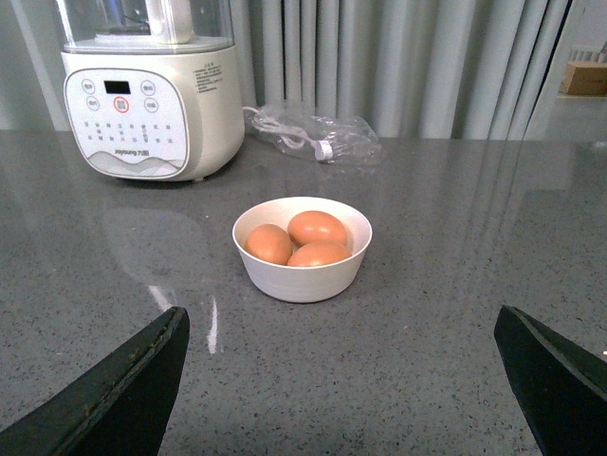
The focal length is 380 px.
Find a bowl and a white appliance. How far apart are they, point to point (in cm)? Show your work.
Bowl: at (289, 284), depth ≈ 29.1 cm
White appliance: at (153, 90), depth ≈ 42.5 cm
Offset in the image plane ≈ 25.7 cm
Depth offset = 42.5 - 29.1 = 13.4 cm
Total distance = sqrt(offset in the image plane^2 + depth offset^2) = sqrt(25.7^2 + 13.4^2) = 29.0 cm
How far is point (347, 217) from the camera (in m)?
0.35
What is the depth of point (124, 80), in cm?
42.2
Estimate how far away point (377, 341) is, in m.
0.28
